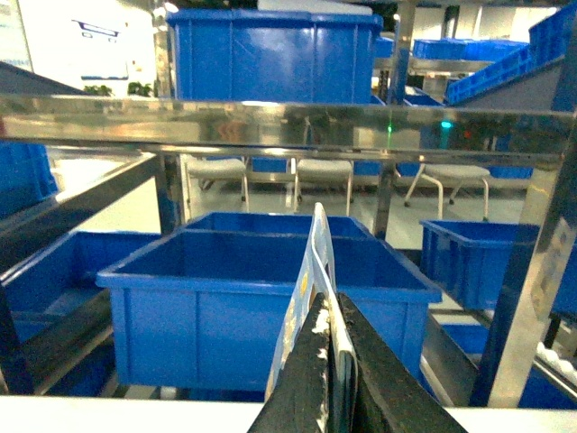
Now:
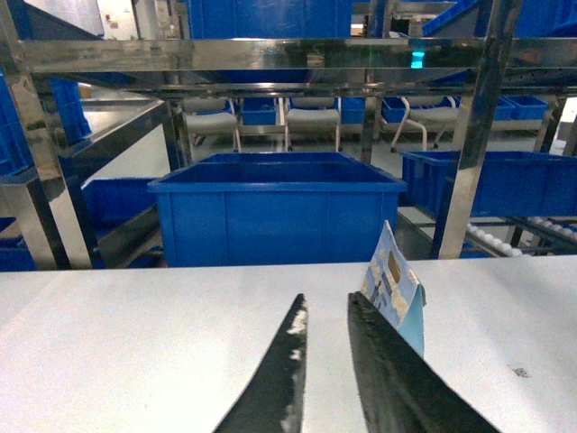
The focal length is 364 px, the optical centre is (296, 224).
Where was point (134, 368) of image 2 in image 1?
out of view
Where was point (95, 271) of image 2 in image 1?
[2, 401]
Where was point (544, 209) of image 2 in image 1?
out of view
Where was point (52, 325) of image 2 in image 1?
out of view
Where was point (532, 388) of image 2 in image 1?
out of view
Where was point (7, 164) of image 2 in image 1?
out of view
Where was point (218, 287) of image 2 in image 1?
out of view
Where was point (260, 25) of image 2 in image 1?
[261, 80]
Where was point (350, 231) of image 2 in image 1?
hidden
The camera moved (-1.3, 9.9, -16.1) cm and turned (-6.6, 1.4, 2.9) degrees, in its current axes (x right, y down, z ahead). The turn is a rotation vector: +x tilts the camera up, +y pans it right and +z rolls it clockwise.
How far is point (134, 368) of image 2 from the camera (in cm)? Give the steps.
Match in image 1: out of view, so can't triangulate
Depth by eye ≈ 43.6 cm
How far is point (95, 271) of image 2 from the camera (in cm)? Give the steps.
Match in image 1: (2, 401)
Lens distortion: small
Corrected for the turn = (2, 401) rotated by (6.6, -1.4, -2.9) degrees = (10, 369)
Shift in y = 369 - 271 = 98 px
Pixels from centre = 369 - 224 = 145 px
Depth = (focal length · move down - pixels from centre · move ahead) / shift = (364 · 9.9 - 145 · (-16.1)) / 98 = (3603.6 - (-2334.5)) / 98 = 5938.1 / 98 = 60.6 cm
